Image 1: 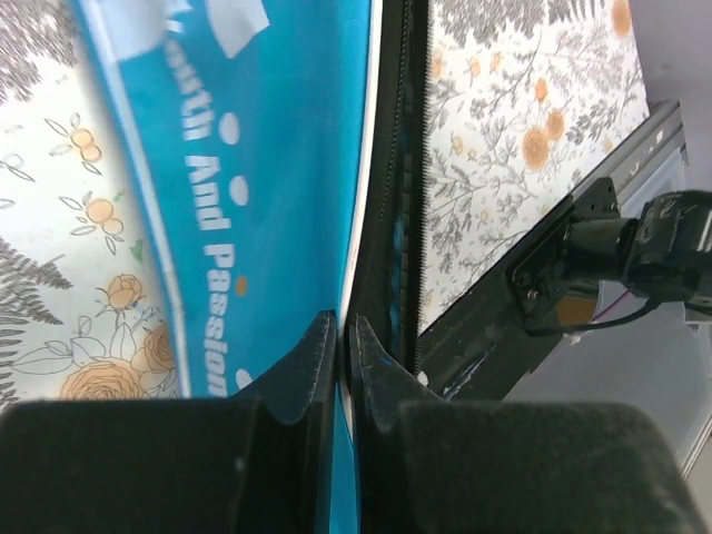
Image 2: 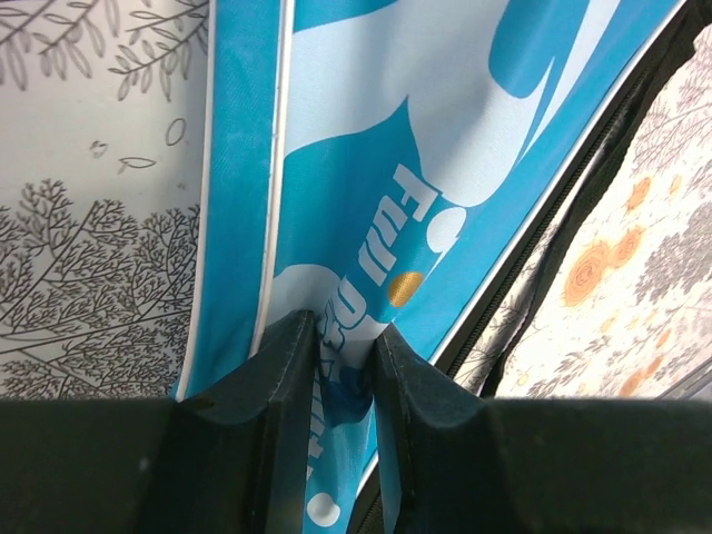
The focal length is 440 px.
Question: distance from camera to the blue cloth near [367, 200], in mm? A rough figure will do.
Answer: The depth of the blue cloth near [367, 200] is 126 millimetres.

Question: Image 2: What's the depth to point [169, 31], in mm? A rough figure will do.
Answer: The estimated depth of point [169, 31] from the camera is 102 millimetres.

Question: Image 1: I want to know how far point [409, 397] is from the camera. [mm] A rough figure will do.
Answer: The distance between the lens and point [409, 397] is 80 millimetres.

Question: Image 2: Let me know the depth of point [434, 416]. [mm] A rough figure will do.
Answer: Point [434, 416] sits 66 millimetres from the camera.

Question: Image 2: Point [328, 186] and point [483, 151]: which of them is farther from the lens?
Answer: Of the two, point [328, 186] and point [483, 151], the farther is point [328, 186].

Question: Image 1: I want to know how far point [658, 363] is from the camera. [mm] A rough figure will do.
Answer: Point [658, 363] sits 608 millimetres from the camera.

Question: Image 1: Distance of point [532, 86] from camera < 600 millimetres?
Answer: Yes

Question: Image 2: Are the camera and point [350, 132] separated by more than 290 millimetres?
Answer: No

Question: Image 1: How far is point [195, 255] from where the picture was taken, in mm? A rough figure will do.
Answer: Relative to the camera, point [195, 255] sits at a depth of 234 millimetres.

